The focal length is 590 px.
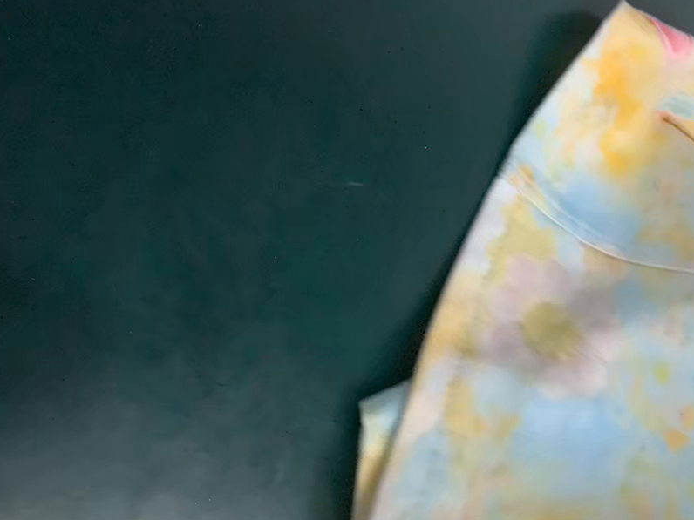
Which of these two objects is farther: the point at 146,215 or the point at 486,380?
the point at 486,380

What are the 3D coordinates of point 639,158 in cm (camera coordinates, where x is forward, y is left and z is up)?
(21.9, -11.8, 3.9)

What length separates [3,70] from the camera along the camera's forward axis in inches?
5.19

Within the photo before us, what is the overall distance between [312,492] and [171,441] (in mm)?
43

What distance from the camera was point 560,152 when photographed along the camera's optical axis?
0.20 metres

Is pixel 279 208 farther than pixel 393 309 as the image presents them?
No

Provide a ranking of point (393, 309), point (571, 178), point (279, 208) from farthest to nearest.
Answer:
1. point (571, 178)
2. point (393, 309)
3. point (279, 208)

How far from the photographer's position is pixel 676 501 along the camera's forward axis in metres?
0.18

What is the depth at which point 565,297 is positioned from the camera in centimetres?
20.1

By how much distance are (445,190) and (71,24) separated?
101 millimetres

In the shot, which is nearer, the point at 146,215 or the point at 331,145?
the point at 146,215

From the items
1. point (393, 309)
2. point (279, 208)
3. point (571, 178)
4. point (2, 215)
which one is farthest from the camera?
point (571, 178)

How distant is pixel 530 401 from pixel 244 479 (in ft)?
0.30

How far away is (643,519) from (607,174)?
120 mm

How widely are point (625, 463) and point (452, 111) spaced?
0.13 metres

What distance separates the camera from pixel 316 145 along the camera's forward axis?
0.16 m

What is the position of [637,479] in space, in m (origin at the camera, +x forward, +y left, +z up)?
(0.182, -0.100, -0.072)

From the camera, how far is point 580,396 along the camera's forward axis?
190 millimetres

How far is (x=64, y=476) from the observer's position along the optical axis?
14.2 cm

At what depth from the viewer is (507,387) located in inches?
7.37

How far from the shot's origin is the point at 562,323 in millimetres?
198

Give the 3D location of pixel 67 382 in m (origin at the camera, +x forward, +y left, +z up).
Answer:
(0.141, 0.055, -0.025)

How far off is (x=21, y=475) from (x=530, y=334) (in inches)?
5.52
